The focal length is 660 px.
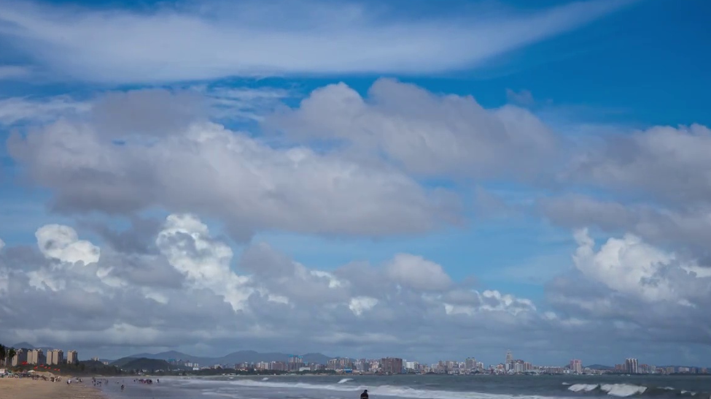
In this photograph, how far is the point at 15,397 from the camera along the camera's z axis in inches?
1908

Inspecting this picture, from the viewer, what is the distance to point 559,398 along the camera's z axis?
68507 millimetres

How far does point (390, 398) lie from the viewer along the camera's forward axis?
6762 centimetres

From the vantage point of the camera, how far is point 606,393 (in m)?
79.0

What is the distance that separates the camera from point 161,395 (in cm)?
7247

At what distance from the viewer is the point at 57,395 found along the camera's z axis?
61811 millimetres

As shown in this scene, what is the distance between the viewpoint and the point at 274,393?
78895 mm

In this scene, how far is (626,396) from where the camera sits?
7211 cm
